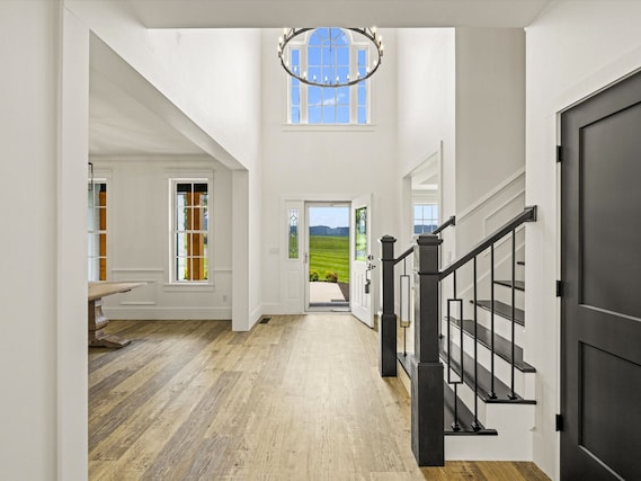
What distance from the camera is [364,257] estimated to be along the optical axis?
7121 mm

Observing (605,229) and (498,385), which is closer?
(605,229)

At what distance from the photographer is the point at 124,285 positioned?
540cm

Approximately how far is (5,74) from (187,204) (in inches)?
229

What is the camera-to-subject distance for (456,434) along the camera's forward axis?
8.31 feet

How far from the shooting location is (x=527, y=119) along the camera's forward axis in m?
2.75

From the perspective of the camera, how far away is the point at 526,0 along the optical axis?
92.8 inches

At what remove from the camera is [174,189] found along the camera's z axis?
711cm

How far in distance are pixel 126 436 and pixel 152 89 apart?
2.28m

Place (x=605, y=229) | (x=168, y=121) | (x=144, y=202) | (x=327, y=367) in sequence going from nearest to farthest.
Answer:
(x=605, y=229)
(x=168, y=121)
(x=327, y=367)
(x=144, y=202)

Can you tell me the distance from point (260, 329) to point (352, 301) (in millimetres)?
1876

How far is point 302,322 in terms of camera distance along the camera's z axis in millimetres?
6867

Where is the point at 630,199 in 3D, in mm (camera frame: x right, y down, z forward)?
(1299, -170, 1825)

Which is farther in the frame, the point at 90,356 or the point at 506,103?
the point at 90,356

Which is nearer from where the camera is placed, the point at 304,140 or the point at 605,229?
the point at 605,229

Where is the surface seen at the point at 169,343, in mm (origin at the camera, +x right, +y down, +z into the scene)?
(-1896, 1288, 5534)

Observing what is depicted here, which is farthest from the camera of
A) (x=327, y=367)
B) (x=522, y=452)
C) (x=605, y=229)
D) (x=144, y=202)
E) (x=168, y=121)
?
(x=144, y=202)

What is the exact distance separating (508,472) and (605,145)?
70.4 inches

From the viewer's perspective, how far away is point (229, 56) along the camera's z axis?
5.04 meters

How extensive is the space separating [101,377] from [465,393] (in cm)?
331

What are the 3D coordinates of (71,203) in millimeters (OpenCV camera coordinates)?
(-1026, -153, 1821)

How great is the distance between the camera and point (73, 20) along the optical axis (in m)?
1.83

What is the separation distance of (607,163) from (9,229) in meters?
2.41
